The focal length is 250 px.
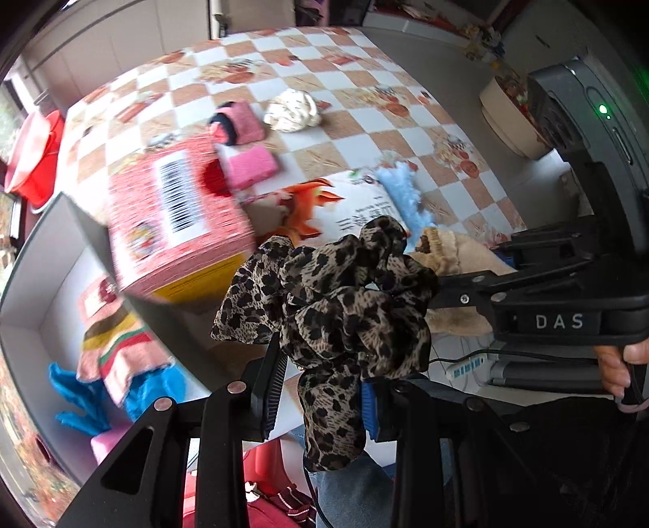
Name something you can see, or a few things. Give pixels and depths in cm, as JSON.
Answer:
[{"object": "leopard-print scrunchie", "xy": [333, 309], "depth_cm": 8.2}, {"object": "table", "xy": [365, 138], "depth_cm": 33.9}, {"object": "pink sponge", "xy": [252, 167], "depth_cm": 27.0}, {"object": "red box", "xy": [175, 219], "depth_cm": 11.0}]

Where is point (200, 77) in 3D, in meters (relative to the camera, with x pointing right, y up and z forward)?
(-0.222, 0.374, 0.315)

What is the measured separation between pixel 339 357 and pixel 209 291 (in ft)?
0.430

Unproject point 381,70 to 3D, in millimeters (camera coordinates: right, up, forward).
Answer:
(142, 470, 409)

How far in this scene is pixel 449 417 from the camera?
0.065 meters

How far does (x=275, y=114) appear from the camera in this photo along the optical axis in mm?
280

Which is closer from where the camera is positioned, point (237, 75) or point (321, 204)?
point (321, 204)

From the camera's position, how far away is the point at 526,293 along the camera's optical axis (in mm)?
75

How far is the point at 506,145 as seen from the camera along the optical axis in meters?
1.362

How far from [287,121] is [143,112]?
0.272 metres

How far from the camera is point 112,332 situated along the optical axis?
196 millimetres

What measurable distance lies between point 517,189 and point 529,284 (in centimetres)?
186.5

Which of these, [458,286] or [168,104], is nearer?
[458,286]

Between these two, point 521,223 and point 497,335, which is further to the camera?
point 521,223

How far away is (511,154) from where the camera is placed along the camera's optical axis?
1.354 metres

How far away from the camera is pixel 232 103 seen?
0.844 ft

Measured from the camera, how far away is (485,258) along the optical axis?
0.136 m

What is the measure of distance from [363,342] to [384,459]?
0.992 m
